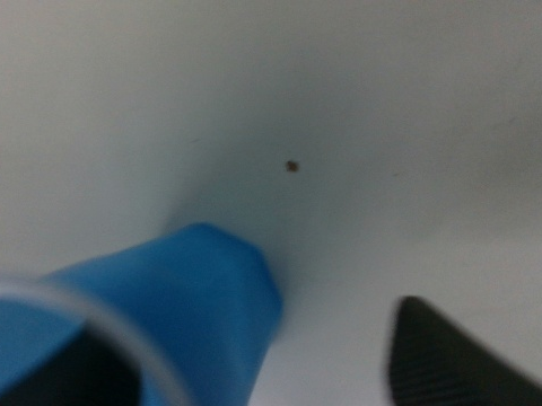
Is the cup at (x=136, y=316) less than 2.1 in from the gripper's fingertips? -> yes
